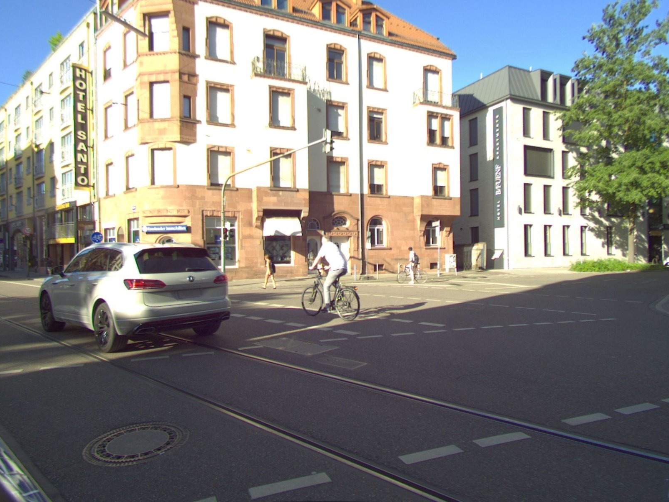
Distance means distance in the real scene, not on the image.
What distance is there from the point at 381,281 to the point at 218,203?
34.3 ft

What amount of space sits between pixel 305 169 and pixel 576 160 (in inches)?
1033

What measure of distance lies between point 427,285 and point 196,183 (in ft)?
44.7

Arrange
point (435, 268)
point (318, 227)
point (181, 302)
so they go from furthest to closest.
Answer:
point (435, 268) > point (318, 227) > point (181, 302)

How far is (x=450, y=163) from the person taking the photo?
1178 inches

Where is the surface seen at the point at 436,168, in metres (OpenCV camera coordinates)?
(7.13, -5.62, 29.35)

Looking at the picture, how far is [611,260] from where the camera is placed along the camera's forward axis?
127 ft

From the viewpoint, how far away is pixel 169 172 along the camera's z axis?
22742 mm

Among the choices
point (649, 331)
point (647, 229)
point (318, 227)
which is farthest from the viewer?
point (647, 229)

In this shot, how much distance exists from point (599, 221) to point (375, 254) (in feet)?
78.2

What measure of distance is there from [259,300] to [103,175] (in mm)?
25022

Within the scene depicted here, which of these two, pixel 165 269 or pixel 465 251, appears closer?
pixel 165 269

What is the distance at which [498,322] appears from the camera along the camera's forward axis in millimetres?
9357

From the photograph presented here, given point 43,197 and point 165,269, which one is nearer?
point 165,269

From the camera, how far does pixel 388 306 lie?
12178 millimetres

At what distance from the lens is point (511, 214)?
3336cm

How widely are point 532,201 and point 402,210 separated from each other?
12933 mm

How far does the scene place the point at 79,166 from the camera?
87.2 ft

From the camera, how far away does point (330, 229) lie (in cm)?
2650

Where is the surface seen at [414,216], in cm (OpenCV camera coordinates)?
(561, -231, 2926)

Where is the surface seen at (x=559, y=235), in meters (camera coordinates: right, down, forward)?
(19.13, -1.27, 35.82)

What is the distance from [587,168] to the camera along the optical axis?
124ft

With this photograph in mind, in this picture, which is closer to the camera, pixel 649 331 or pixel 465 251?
pixel 649 331
